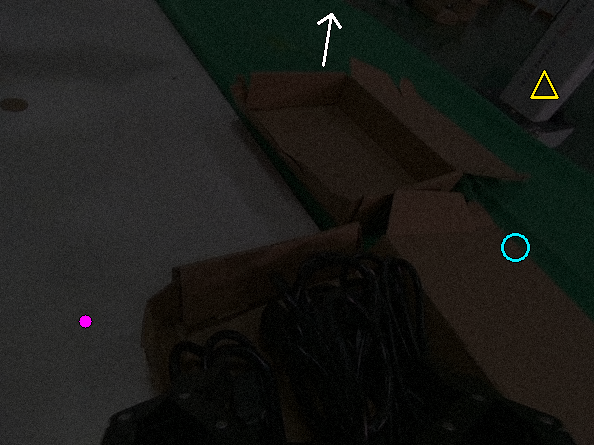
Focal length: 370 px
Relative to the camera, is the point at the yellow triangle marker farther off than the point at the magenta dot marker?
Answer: yes
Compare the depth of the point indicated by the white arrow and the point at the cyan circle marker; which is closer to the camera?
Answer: the point at the cyan circle marker
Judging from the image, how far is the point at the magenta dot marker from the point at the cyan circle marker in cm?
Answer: 47.6 cm
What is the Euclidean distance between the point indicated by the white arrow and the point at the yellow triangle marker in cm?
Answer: 182.2 cm
